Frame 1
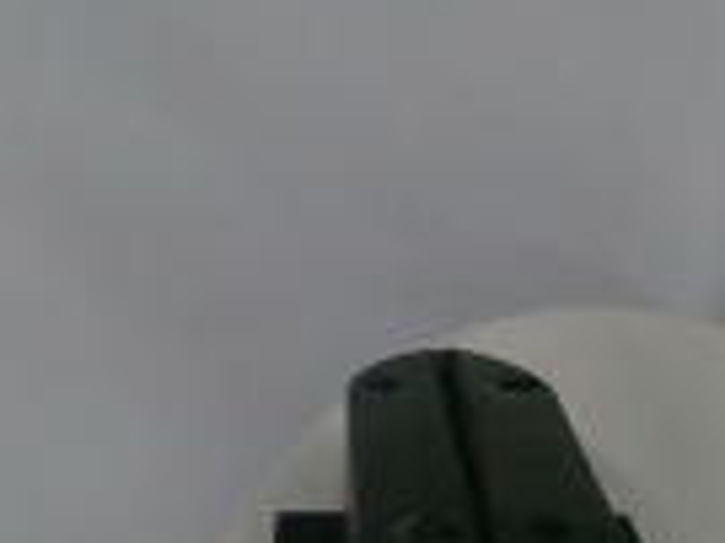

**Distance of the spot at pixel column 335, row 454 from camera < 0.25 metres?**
yes

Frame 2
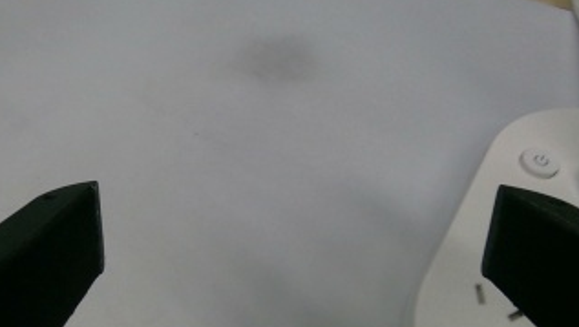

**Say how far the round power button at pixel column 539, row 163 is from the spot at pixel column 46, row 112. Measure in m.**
roughly 0.309 metres

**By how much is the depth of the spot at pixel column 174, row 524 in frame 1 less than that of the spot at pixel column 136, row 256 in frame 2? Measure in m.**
0.067 metres

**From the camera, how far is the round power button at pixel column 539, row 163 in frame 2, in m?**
roughly 0.198 metres

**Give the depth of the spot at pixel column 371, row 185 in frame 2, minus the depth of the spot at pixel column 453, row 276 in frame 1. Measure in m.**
0.063 metres

